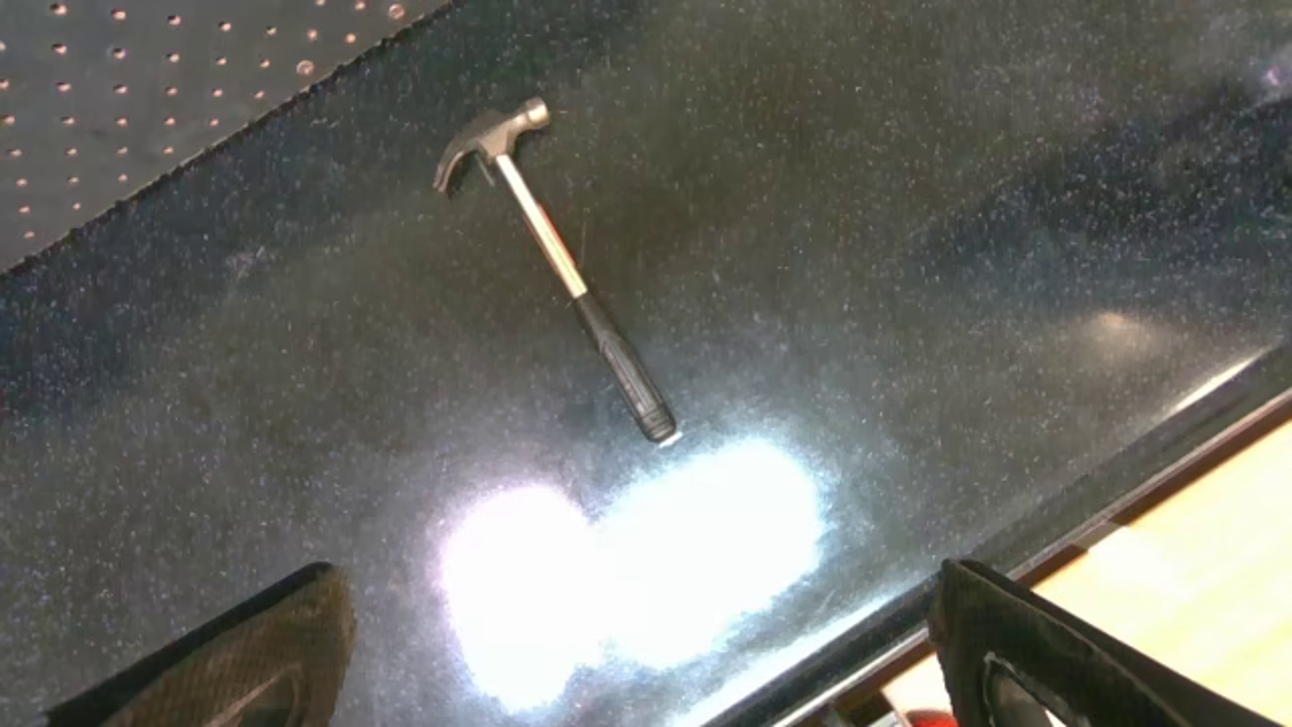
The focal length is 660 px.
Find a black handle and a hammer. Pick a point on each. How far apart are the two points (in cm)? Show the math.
Black handle: pixel (653, 414), depth: about 33.3 cm
Hammer: pixel (491, 132), depth: about 32.2 cm
Gap in the image plane: about 16.0 cm
Depth gap = 33.3 - 32.2 = 1.1 cm
Total distance = sqrt(gap in the image plane^2 + depth gap^2) = sqrt(16.0^2 + 1.1^2) = 16.0 cm
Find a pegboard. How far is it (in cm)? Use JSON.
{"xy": [136, 77], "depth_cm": 28.1}
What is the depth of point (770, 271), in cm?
33.8
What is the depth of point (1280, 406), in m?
0.333
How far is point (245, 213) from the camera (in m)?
0.336
